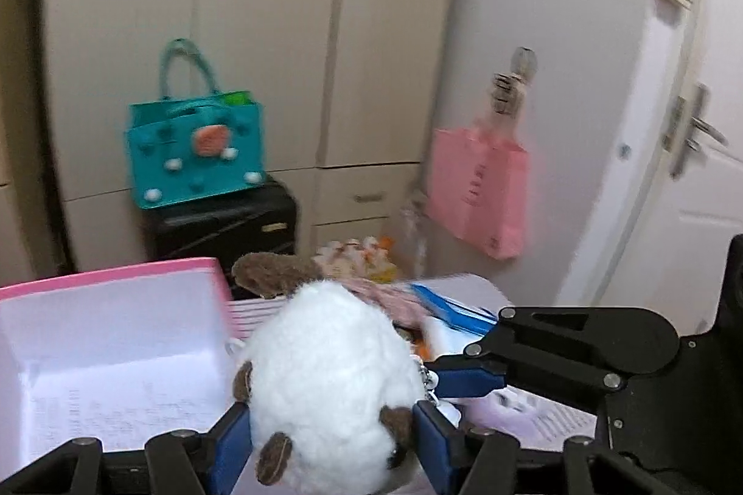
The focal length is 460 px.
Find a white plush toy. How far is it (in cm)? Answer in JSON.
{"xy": [327, 379], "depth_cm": 14.2}
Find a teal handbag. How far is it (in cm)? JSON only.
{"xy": [188, 148], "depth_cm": 88.4}
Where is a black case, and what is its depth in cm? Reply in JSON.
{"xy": [226, 228], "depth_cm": 98.1}
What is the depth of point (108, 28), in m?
0.785
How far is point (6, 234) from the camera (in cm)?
105.2
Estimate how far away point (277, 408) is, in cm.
14.3
